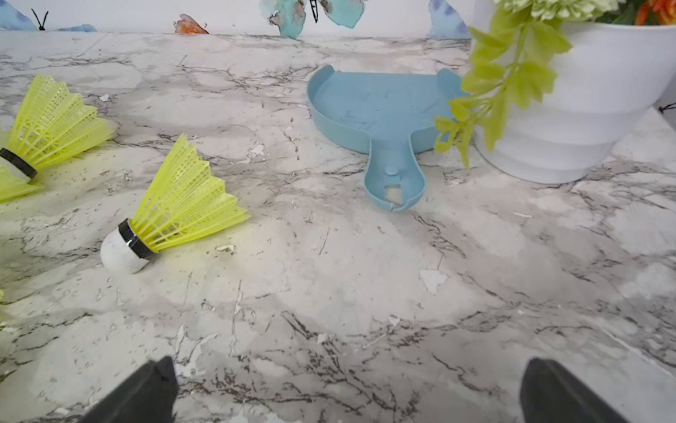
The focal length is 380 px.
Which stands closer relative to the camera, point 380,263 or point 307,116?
point 380,263

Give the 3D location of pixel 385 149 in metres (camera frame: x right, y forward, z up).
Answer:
(0.033, 0.260, 0.041)

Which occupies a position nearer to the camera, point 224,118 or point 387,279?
point 387,279

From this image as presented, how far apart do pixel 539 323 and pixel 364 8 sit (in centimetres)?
35.0

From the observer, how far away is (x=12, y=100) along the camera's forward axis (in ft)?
1.169

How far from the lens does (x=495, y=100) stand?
6.73 inches

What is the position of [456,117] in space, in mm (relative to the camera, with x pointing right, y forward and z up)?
(55, 172, 41)

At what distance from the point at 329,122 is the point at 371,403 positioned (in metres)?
0.182

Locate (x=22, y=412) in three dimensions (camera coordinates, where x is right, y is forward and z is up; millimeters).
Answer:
(-143, 183, -84)

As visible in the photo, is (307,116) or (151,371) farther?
(307,116)

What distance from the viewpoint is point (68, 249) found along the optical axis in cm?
24.2

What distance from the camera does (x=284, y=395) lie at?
0.609ft

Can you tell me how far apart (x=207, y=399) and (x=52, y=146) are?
21.1 cm

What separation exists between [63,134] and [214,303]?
6.82 inches

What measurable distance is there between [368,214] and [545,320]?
0.375ft

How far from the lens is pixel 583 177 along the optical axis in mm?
274

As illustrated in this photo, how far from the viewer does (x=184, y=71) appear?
15.34 inches

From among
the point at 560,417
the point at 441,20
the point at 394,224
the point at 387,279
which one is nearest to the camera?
the point at 560,417

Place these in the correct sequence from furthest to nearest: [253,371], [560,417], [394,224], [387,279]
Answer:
[394,224] → [387,279] → [253,371] → [560,417]

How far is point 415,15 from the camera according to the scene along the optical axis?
41.5cm

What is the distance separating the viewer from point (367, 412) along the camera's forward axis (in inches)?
7.12

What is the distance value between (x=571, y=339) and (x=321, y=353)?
0.414 feet

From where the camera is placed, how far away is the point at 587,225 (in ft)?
0.807
